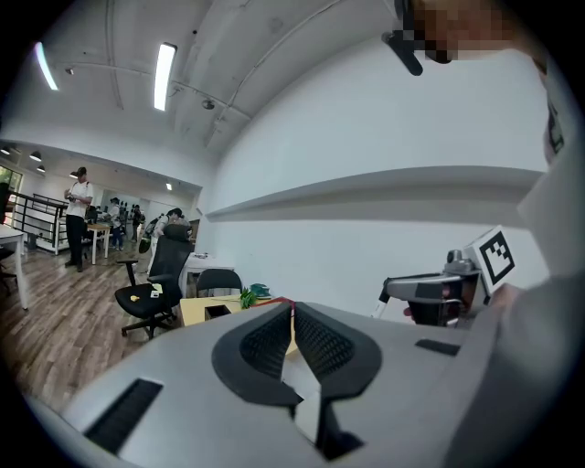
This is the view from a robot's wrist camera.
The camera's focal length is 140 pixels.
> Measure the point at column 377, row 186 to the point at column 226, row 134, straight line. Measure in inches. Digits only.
121.5
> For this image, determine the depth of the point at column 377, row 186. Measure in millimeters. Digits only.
608
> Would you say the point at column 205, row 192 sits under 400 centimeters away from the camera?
yep
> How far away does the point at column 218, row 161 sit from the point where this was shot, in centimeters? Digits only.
302.0
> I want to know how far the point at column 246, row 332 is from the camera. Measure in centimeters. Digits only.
6.2
